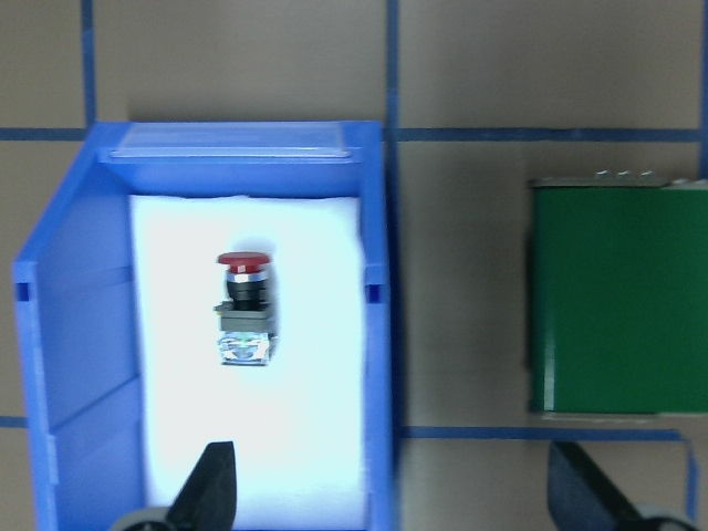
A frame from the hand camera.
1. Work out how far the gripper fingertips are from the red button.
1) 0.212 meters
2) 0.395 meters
1)
